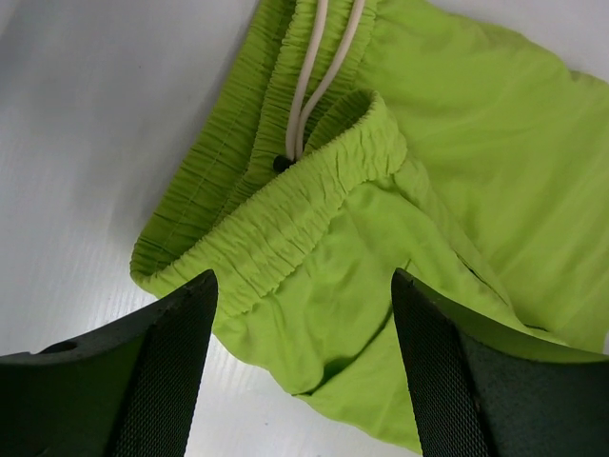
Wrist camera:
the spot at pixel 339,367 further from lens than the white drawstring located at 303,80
Yes.
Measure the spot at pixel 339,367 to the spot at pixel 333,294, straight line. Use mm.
roughly 56 millimetres
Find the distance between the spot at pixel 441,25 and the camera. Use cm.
Maybe 21.0 centimetres.
